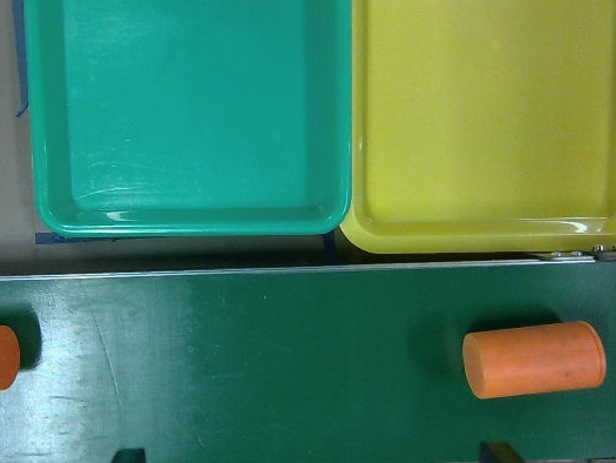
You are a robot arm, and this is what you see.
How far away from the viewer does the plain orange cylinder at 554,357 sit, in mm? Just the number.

379

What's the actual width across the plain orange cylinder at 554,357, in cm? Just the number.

4.6

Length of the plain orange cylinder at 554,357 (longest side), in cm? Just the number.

9.4

